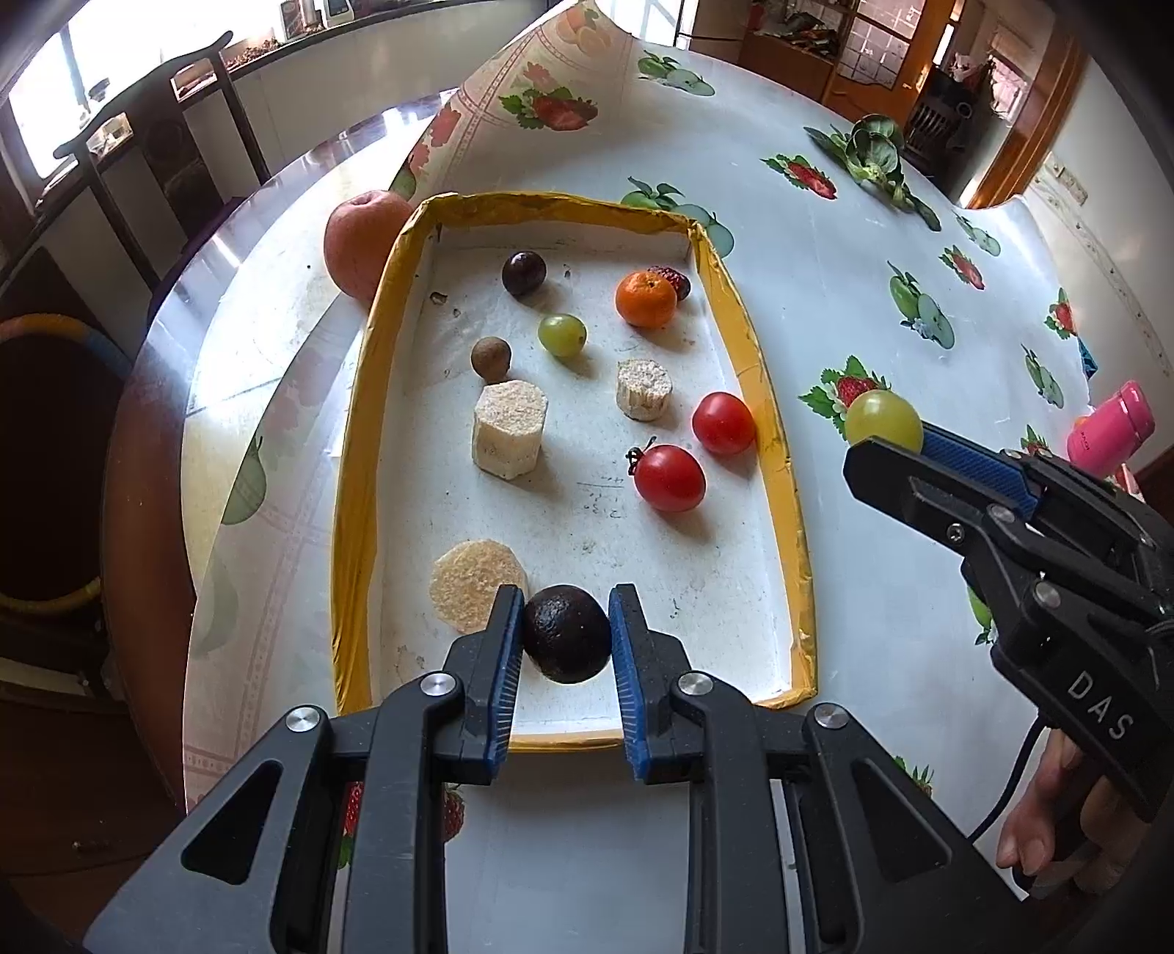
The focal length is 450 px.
distance camera to the dark wrinkled round fruit @ column 567, row 633	110 mm
which nearer the yellow-green plum @ column 883, row 423 or the green grape @ column 562, row 335	The yellow-green plum
width across the green grape @ column 562, row 335	28 mm
true distance the yellow-green plum @ column 883, row 423 to the dark wrinkled round fruit @ column 567, row 633	103 mm
dist the green grape @ column 562, row 335 to the large apple @ column 364, row 243	135 mm
